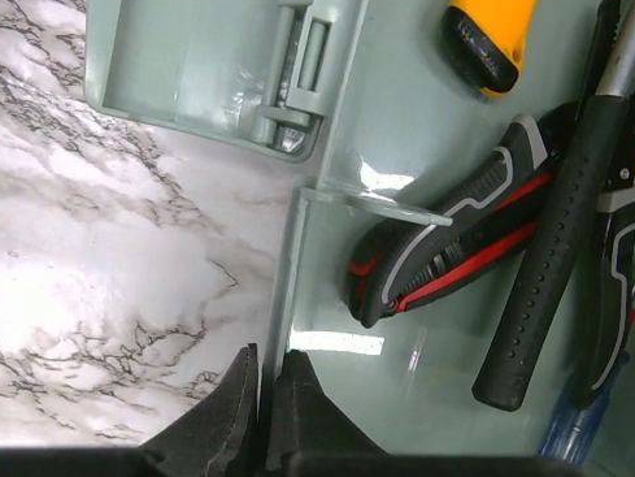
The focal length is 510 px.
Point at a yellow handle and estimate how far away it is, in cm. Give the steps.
Position in the image: (495, 26)
Endpoints: (442, 18), (524, 41)
Size in pixels = sqrt((524 - 442)^2 + (41 - 18)^2) = 85 px
True size: about 3.4 cm
Depth = focal length * true size / size in pixels = 510 * 3.4 / 85 = 20.4 cm
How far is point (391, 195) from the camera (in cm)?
21.6
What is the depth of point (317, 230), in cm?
21.9
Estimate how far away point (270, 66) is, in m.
0.204
